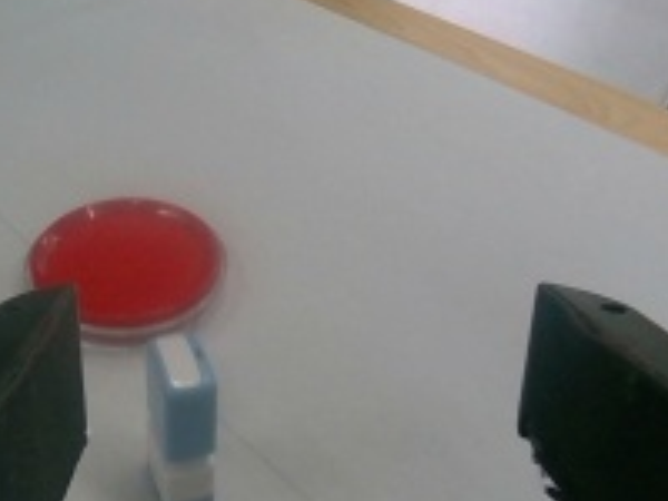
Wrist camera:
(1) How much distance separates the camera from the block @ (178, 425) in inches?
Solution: 7.3
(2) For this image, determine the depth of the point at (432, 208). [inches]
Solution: 14.1
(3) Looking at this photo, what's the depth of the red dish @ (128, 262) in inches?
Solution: 11.2
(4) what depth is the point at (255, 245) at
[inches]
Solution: 12.7
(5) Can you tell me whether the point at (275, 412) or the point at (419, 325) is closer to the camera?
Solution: point at (275, 412)
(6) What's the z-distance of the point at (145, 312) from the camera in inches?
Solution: 10.4
